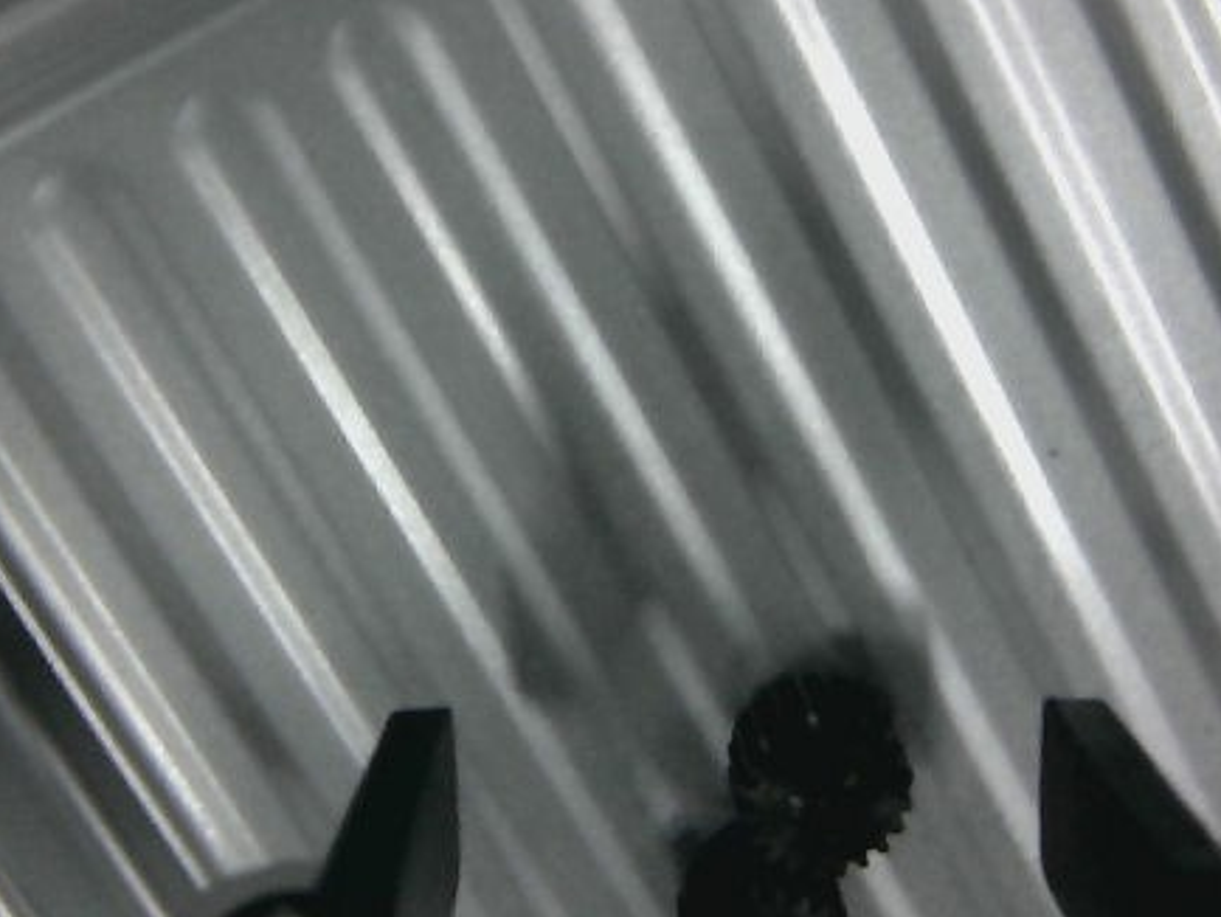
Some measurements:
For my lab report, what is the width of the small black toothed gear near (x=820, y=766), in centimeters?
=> 2.2
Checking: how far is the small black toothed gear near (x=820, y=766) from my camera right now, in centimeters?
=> 15.7
